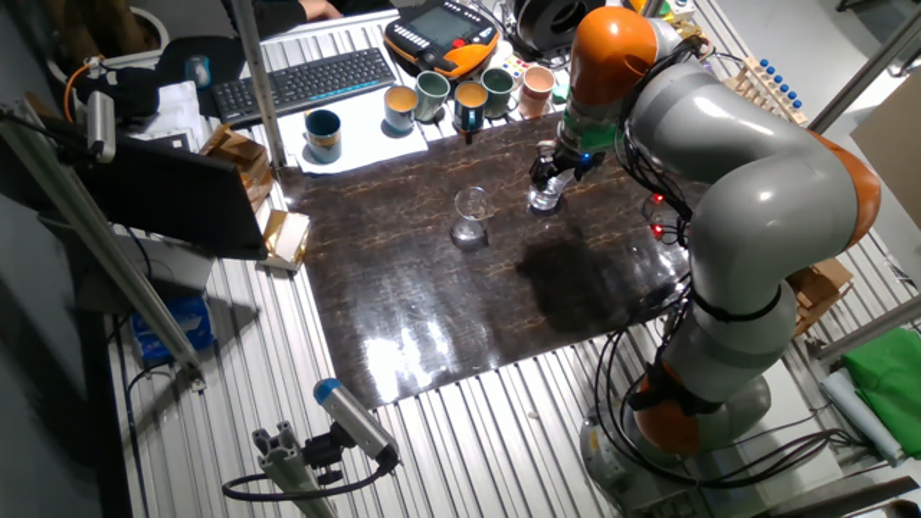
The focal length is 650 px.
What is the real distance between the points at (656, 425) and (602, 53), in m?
0.550
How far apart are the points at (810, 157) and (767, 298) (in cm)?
16.8
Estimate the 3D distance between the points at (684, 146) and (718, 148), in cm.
4.1
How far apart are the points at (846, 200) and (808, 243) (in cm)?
6.2
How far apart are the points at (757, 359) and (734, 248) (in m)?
0.217
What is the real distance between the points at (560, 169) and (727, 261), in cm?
57.0
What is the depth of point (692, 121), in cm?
82.6
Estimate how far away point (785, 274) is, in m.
0.740
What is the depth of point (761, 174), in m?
0.724
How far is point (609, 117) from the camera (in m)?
1.082
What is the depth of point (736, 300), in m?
0.770
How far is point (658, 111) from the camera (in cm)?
86.3
